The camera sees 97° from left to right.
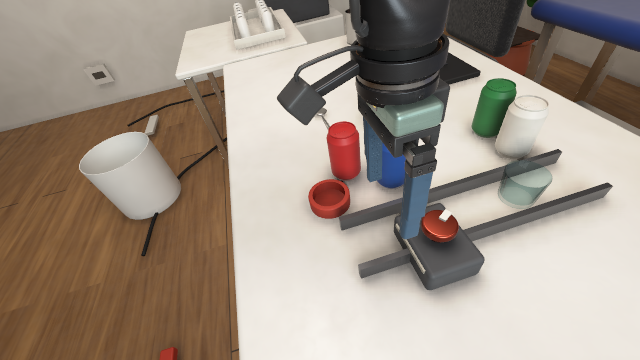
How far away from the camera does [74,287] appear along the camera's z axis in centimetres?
141.2

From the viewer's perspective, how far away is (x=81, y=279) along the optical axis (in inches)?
56.69

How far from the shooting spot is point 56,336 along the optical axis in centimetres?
124.7

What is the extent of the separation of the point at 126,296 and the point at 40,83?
256.8 centimetres

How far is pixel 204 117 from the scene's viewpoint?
1.387 m

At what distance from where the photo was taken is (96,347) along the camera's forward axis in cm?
118.9

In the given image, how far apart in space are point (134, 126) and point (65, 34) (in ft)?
3.164

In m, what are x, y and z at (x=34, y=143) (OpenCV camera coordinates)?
(-2.563, -0.328, 2.537)

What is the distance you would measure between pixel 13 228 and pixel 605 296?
8.915 feet

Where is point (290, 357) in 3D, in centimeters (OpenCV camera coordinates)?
(-4.1, 24.9, 39.7)

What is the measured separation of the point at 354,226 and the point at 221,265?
3.481ft

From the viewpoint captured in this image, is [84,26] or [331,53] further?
[84,26]

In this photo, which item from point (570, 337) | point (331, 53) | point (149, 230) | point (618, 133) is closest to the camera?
point (331, 53)

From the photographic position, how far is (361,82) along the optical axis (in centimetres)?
21.4

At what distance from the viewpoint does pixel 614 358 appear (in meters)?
0.347

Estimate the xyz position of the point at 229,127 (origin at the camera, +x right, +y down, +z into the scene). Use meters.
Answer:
(-0.271, -0.157, 0.847)

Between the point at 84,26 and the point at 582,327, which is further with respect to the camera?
the point at 84,26

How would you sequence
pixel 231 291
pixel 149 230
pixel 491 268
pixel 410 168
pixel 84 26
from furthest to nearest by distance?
1. pixel 84 26
2. pixel 149 230
3. pixel 231 291
4. pixel 491 268
5. pixel 410 168

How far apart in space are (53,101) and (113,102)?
1.638ft

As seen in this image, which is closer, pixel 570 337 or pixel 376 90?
pixel 376 90

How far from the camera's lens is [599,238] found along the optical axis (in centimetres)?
45.4

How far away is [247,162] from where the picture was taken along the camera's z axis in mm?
718

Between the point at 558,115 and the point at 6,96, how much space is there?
403.7cm
